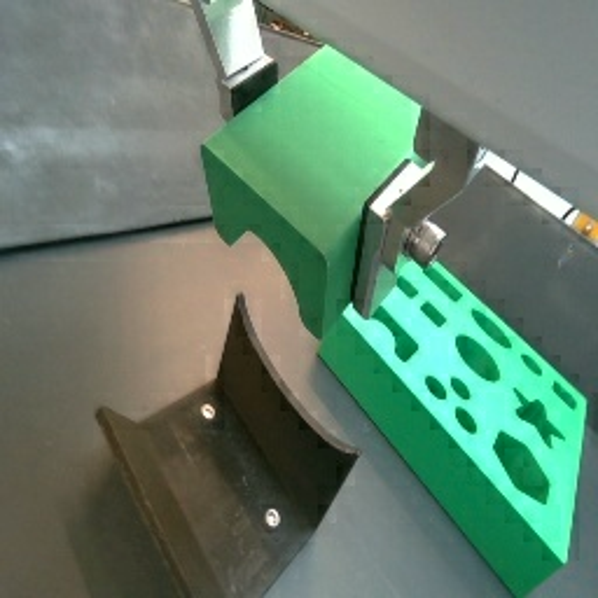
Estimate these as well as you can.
(1) Given 13 centimetres, is pixel (15, 223) nearer the camera than that? (yes/no)
Solution: No.
(2) Given 57 centimetres, is pixel (342, 430) nearer the camera than that? (yes/no)
Solution: Yes.
(3) Given 31 centimetres, is pixel (195, 566) nearer the camera than that? (yes/no)
Solution: Yes.
(4) Given 30 centimetres, is pixel (272, 554) nearer the camera than that? (yes/no)
Solution: Yes.
(5) Given 60 centimetres, is pixel (279, 501) nearer the camera than that? (yes/no)
Solution: Yes.
(6) Given 10 centimetres, is pixel (267, 522) nearer the camera than that? (yes/no)
Solution: No.
(7) Is pixel (115, 360) more distant from the camera than 21 centimetres? (yes/no)
Solution: Yes.
(8) Pixel (272, 554) from pixel (342, 430), distance (cm)?
Solution: 11.6 centimetres.
